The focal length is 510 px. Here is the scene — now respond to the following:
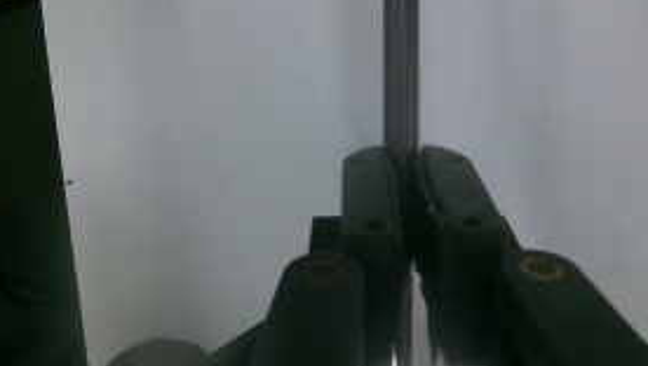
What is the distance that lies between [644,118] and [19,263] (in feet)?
1.049

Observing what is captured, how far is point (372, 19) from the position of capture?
167 mm

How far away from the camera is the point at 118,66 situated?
182 mm

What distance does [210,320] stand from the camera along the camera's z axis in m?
0.168

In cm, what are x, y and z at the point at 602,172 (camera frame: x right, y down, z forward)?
(8.5, -0.3, 14.9)

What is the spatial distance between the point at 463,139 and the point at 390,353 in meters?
0.092

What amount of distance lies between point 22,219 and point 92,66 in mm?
164

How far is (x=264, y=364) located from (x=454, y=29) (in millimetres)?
136

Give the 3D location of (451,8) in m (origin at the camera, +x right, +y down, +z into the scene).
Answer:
(0.042, -0.057, 0.162)

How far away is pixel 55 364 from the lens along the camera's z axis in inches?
12.29

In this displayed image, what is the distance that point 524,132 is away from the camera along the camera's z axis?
6.08 inches

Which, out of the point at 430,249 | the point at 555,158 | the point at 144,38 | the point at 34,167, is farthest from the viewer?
the point at 34,167

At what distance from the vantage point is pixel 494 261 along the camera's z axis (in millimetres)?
74

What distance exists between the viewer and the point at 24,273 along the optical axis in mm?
305

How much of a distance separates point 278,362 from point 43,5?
0.610 feet

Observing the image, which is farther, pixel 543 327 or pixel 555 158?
pixel 555 158

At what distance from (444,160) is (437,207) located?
1.9cm

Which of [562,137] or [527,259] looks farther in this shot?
[562,137]

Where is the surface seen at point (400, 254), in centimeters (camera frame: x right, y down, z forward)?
(1.2, 1.1, 7.8)

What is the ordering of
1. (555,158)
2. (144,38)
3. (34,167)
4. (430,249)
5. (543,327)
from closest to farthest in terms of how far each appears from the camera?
(543,327), (430,249), (555,158), (144,38), (34,167)

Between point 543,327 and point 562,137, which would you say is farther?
point 562,137

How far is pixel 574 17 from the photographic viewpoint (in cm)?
15.4

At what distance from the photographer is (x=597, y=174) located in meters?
0.149
